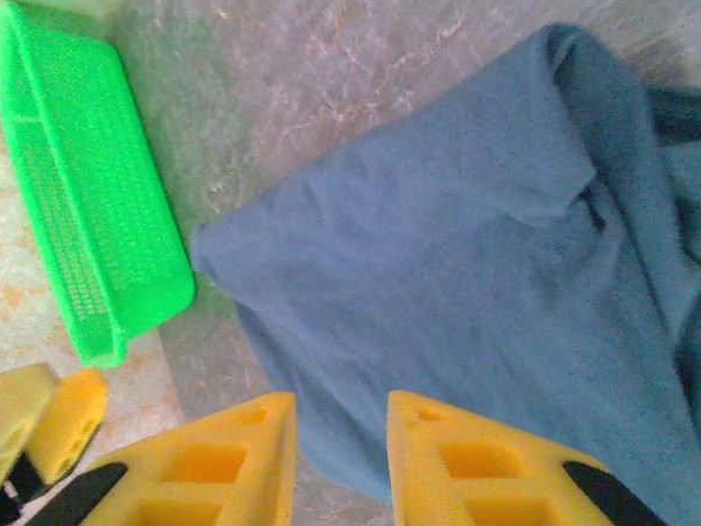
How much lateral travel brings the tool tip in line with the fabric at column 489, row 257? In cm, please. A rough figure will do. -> Maybe 6 centimetres to the right.
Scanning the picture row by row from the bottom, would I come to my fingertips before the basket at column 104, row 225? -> Yes.
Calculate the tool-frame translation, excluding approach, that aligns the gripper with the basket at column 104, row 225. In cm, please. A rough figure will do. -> Go 22 centimetres to the left and 10 centimetres down.
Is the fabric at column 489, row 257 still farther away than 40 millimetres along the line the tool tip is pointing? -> Yes.
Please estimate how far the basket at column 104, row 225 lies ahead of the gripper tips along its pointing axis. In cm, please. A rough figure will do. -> 31 centimetres or so.
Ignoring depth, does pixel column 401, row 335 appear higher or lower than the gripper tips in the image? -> In the image, pixel column 401, row 335 appears higher than the gripper tips.
